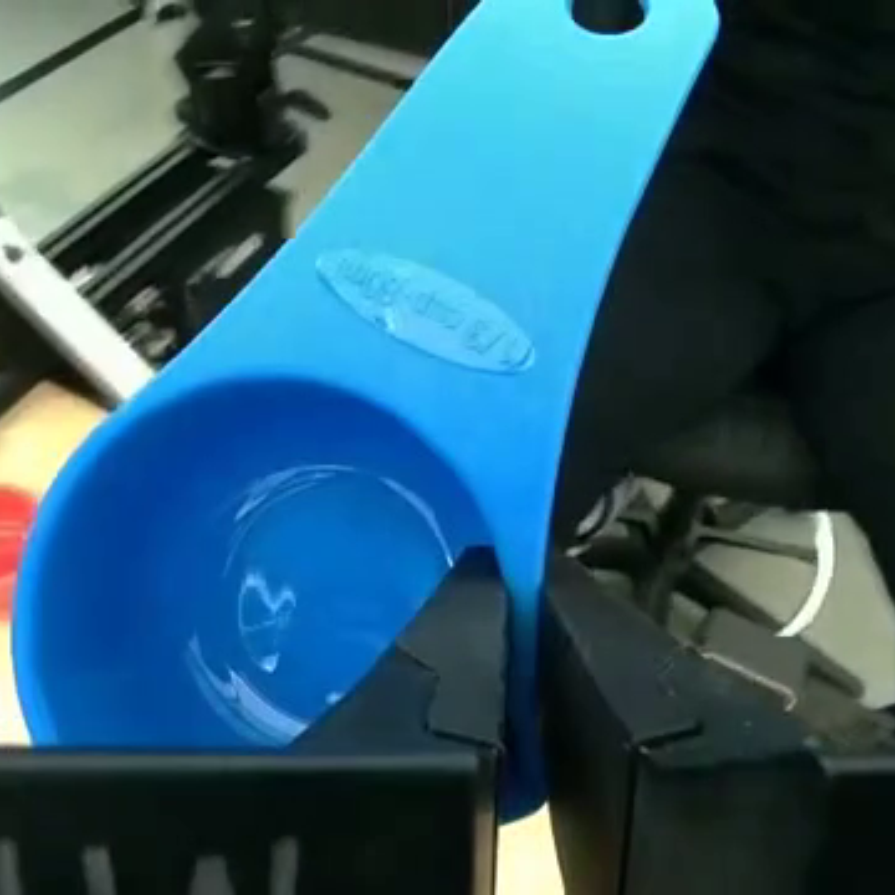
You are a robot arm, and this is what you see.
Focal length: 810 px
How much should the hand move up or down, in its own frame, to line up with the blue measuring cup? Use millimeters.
up: 14
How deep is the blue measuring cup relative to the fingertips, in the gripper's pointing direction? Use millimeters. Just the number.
19
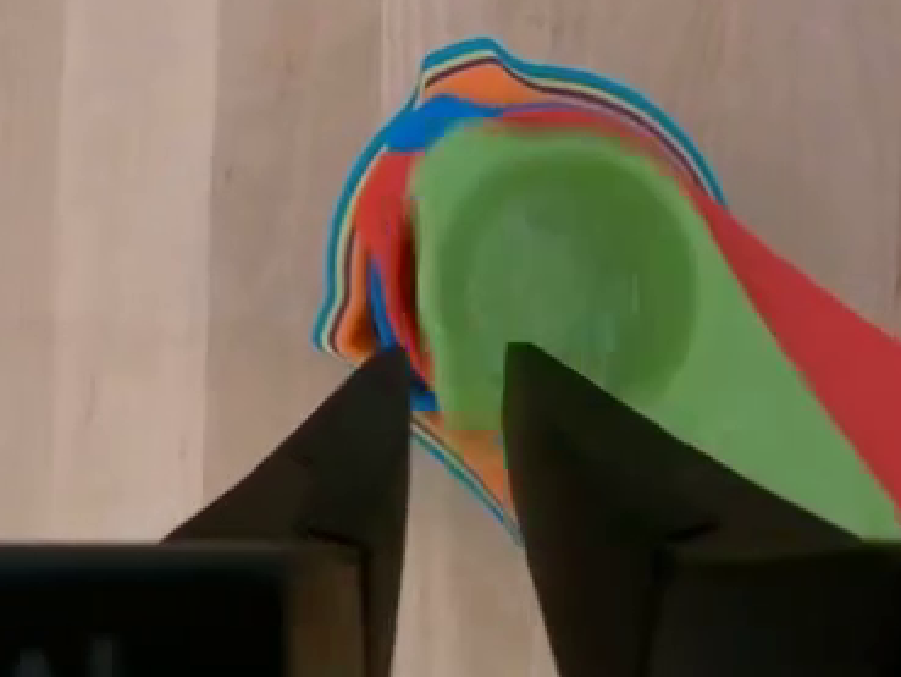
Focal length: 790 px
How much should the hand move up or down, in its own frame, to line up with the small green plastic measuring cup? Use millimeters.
up: 6
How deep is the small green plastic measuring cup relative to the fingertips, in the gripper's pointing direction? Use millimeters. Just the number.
34
